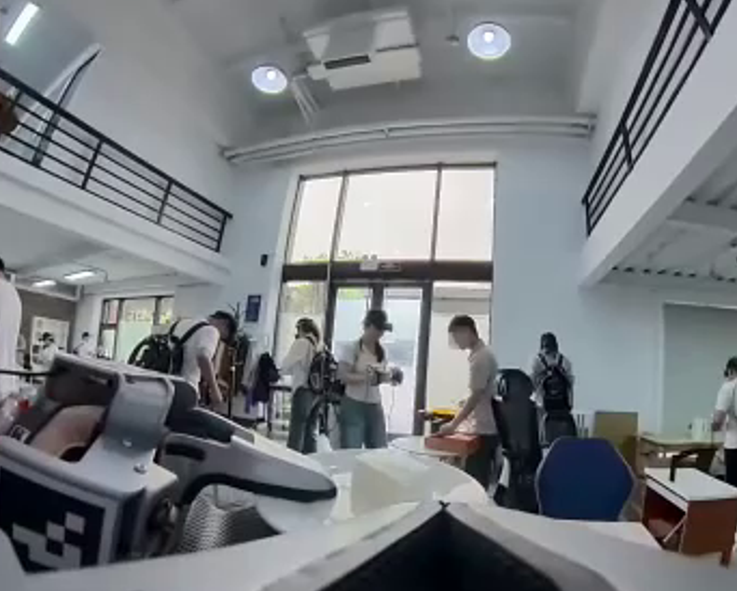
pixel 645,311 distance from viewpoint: 318 centimetres
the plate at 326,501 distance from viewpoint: 16 centimetres
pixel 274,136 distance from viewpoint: 564 centimetres
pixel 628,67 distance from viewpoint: 228 centimetres
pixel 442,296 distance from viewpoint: 455 centimetres
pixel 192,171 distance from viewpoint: 517 centimetres
